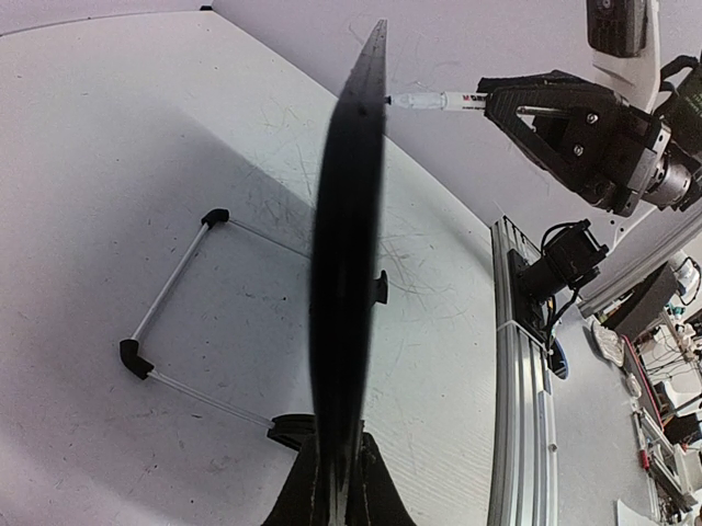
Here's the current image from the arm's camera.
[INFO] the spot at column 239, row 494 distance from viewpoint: 17.9 centimetres
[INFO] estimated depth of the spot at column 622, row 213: 18.5 centimetres
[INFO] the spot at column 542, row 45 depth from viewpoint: 51.7 centimetres
